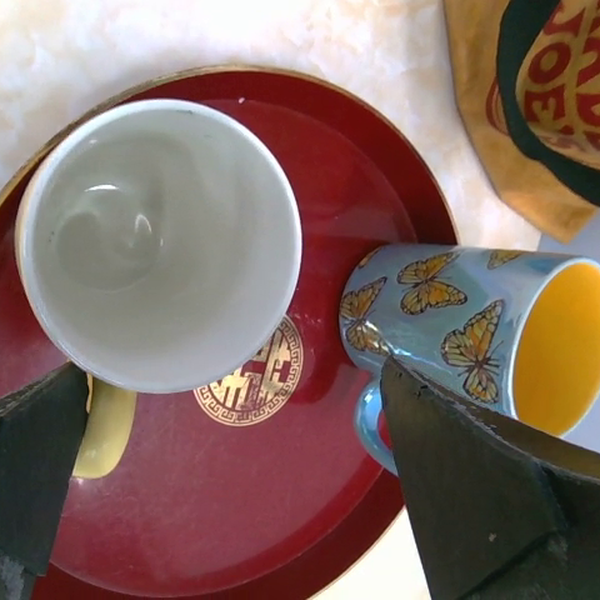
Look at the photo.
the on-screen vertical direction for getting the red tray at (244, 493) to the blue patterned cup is up
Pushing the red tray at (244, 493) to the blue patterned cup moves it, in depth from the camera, closer
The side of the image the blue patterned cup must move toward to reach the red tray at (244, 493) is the left.
